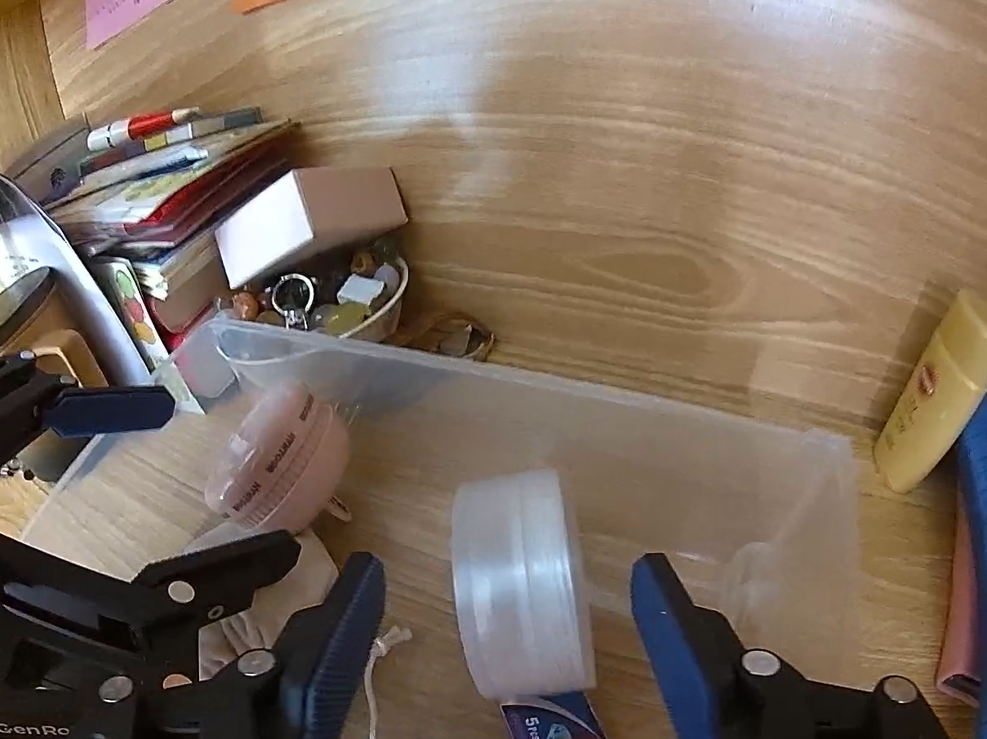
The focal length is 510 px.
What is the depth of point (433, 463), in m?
0.21
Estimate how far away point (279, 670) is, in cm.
7.2
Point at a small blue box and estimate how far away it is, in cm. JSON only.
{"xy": [554, 731], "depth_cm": 14.0}
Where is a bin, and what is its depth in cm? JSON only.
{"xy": [513, 379], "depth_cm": 15.5}
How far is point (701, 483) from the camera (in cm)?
15.8
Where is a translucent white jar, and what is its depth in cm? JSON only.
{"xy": [522, 584], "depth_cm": 12.6}
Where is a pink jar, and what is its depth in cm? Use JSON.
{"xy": [277, 461], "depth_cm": 15.9}
